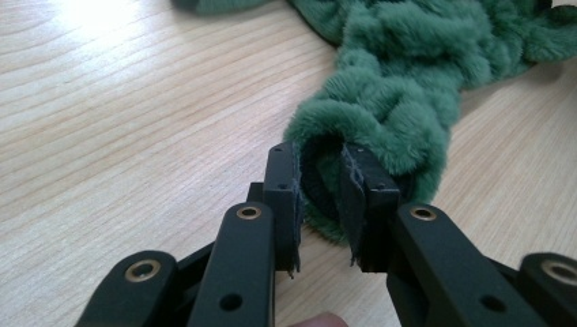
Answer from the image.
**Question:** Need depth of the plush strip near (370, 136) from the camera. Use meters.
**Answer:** I'd say 0.095 m.

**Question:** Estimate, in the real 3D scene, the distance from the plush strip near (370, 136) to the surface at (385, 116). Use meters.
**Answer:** Approximately 0.013 m.

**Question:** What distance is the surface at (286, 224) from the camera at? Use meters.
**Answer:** I'd say 0.075 m.

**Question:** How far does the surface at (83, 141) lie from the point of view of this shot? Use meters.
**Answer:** Its depth is about 0.102 m.

